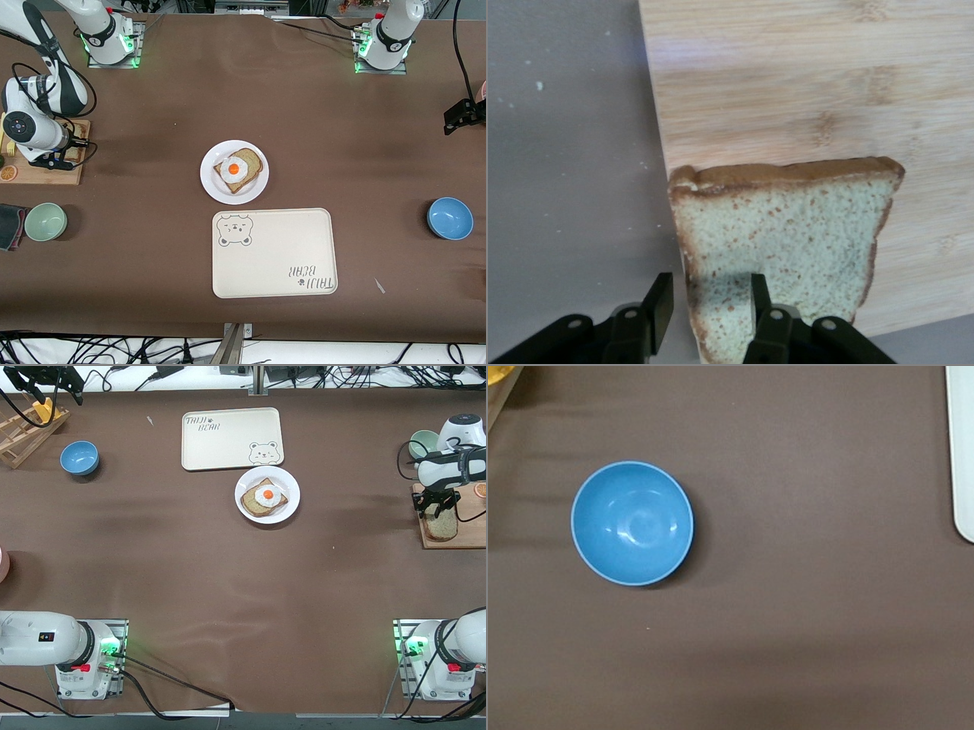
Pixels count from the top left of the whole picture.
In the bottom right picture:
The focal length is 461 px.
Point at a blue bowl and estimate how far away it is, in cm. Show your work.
Position in the image: (631, 524)
Edges: (587, 478), (677, 568)
Size in the image = √((677 - 587)² + (568 - 478)²) = 127 px
True size ≈ 13.5 cm
Distance = focal length · true size / size in the image = 461 · 13.5 / 127 = 49.0 cm
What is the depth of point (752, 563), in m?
0.55
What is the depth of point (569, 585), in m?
0.56
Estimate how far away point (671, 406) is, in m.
0.53
